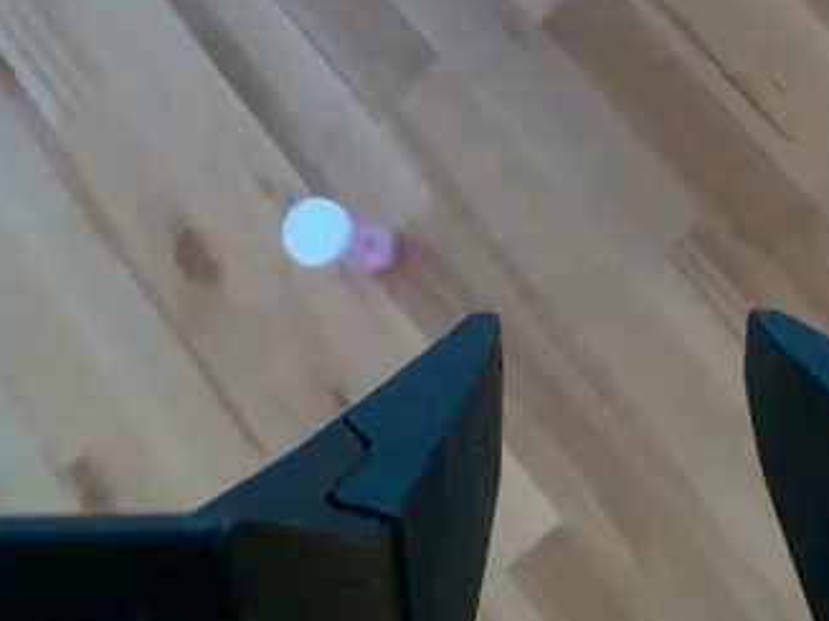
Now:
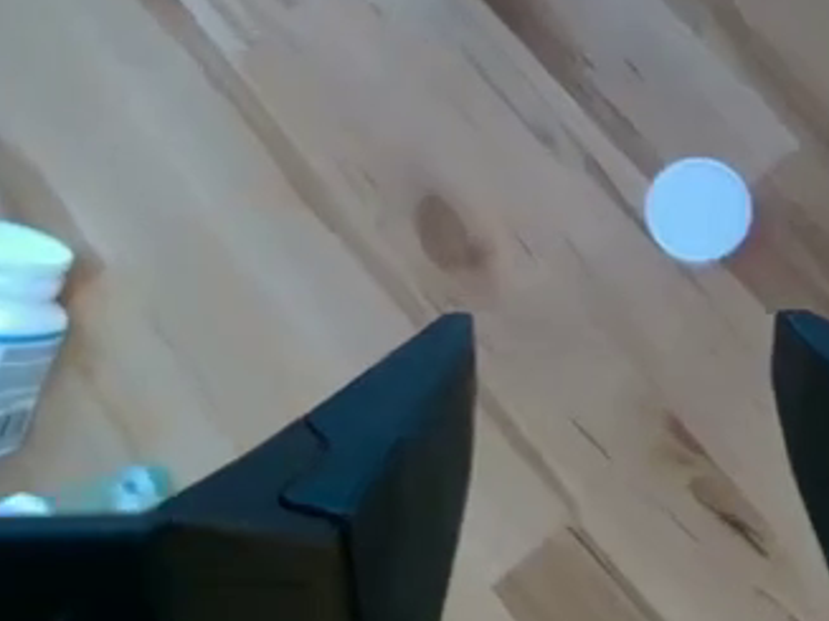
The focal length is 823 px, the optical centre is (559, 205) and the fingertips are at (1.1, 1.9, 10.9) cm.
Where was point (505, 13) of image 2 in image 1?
[248, 101]
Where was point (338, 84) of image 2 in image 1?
[129, 148]
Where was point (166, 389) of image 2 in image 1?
out of view
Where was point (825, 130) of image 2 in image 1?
[449, 188]
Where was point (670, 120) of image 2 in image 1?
[351, 179]
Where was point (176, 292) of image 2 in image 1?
out of view
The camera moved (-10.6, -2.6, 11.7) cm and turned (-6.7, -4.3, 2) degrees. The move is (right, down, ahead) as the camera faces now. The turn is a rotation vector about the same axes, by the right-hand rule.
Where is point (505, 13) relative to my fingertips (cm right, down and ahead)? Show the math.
Same point in image 1: (248, 101)
Lens distortion: small
With the camera's turn undone = (248, 101) rotated by (6.7, 4.3, -2) degrees = (306, 15)
Shift in x = 306 - 505 = -199 px
Pixels from centre = 306 - 559 = -253 px
Depth = (focal length × move right - pixels from centre × move ahead) / shift = (823 × (-10.6) - (-253) × 11.7) / (-199) = (-8723.8 - (-2960.1)) / (-199) = -5763.7 / (-199) = 29.0 cm
Right of the camera = (x - centre x) × depth / focal length = (505 - 559) × 29.0 / 823 = -1.9 cm
Down from the camera = (y - centre y) × depth / focal length = (13 - 205) × 29.0 / 823 = -6.8 cm
From the fingertips = (right, down, depth) - fingertips = (-1.9, -6.8, 29.0) - (1.1, 1.9, 10.9) = (-3.0, -8.7, 18.1) cm
If I closed now, would that point be between the fingertips? no
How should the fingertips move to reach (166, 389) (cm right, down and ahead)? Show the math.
Same point in image 1: out of view, so can't triangulate
Depth by eye ≈ 31.4 cm
Right of the camera = (x - centre x) × depth / focal length = (166 - 559) × 31.4 / 823 = -15.0 cm
Down from the camera = (y - centre y) × depth / focal length = (389 - 205) × 31.4 / 823 = 7.0 cm
From the fingertips = (right, down, depth) - fingertips = (-15.0, 7.0, 31.4) - (1.1, 1.9, 10.9) = (-16.1, 5.1, 20.5) cm
If I closed now, would that point be between the fingertips? no
